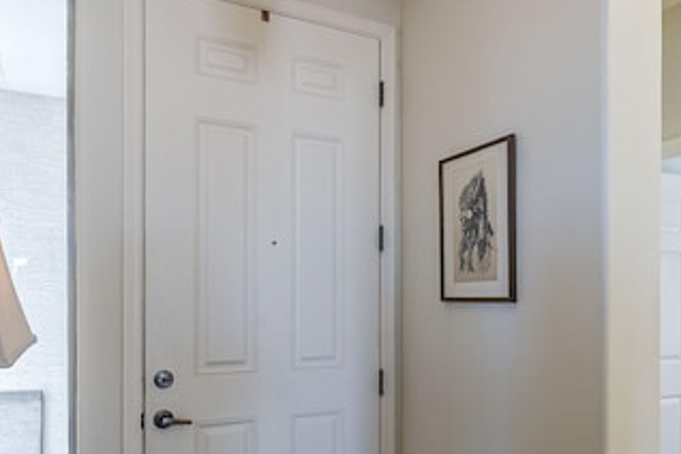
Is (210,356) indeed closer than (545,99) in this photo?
No

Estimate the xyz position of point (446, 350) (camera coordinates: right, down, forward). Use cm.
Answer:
(40, 46, 215)

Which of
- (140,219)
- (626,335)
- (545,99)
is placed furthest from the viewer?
(140,219)

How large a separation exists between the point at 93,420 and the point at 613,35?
1.95 meters

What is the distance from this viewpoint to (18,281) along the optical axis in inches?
82.0

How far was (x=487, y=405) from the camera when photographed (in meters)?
1.91

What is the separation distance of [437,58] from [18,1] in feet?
4.59

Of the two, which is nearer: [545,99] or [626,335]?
[626,335]

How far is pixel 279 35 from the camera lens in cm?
242

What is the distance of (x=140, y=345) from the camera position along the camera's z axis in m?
2.11

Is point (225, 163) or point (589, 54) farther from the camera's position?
point (225, 163)

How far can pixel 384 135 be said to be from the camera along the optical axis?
100.0 inches

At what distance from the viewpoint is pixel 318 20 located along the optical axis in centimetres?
248

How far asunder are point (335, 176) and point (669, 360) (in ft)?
6.63

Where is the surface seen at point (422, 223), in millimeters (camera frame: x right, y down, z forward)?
(340, -7, 2371)

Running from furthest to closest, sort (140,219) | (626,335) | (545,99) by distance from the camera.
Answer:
(140,219), (545,99), (626,335)

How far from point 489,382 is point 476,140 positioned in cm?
83

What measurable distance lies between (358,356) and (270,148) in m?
0.88

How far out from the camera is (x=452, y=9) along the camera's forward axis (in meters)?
2.27

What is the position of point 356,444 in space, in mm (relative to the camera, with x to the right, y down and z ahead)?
(72, 885, 2366)

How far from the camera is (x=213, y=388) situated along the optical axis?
7.16 ft

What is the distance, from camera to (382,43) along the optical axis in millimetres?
2583

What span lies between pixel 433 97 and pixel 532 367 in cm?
114
